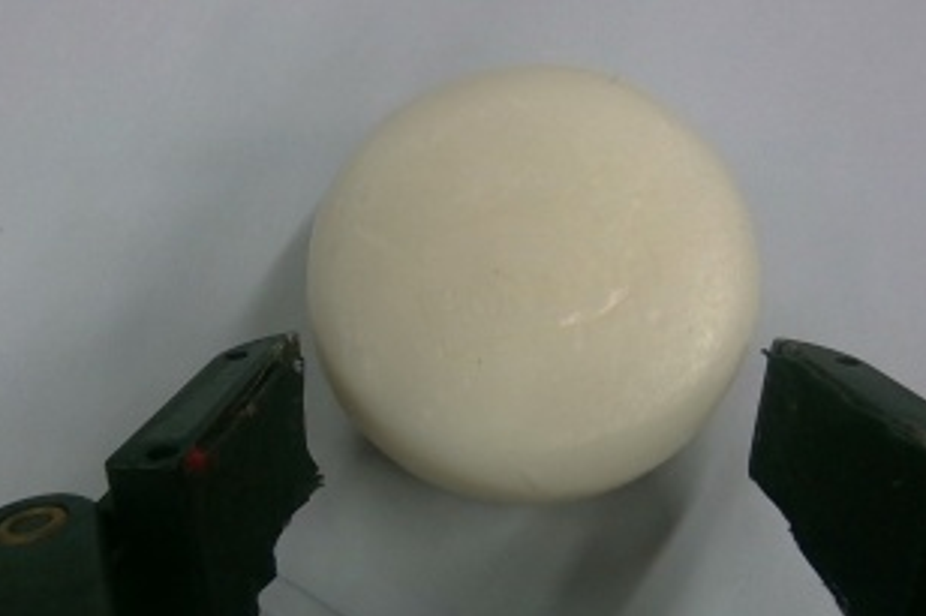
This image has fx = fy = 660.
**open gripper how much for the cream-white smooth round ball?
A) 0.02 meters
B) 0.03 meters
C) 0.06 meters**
C)

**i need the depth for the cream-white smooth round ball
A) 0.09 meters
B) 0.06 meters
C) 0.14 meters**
A)

